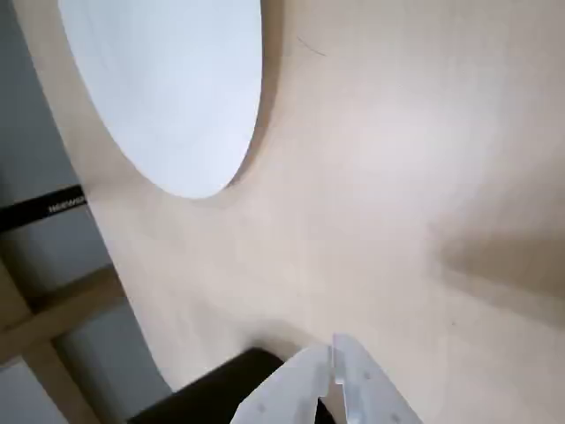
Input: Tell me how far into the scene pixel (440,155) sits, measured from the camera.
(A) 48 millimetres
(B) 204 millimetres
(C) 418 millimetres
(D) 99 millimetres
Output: (D)
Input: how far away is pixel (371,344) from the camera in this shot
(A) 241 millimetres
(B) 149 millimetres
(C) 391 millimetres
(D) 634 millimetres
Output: (B)
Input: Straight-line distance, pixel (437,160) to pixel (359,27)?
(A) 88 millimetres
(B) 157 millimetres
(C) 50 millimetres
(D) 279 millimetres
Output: (C)
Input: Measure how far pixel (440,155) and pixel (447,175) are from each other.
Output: 7 millimetres
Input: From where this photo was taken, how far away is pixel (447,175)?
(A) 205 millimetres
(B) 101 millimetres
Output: (B)
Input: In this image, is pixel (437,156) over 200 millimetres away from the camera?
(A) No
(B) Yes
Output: (A)
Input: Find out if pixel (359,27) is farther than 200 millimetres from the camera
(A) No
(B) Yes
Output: (A)
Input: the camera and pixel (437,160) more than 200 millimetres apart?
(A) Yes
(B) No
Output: (B)
